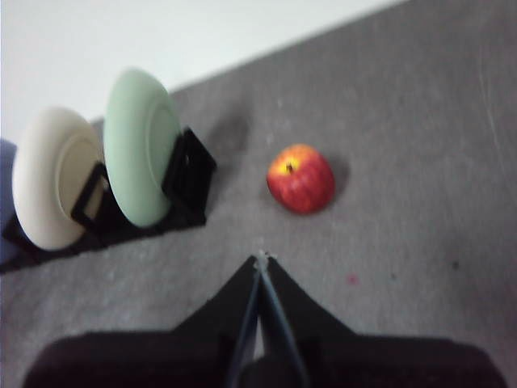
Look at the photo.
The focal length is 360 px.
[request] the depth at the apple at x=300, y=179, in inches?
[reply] About 14.8 in from the camera.
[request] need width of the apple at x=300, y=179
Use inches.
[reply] I'd say 3.0 in.
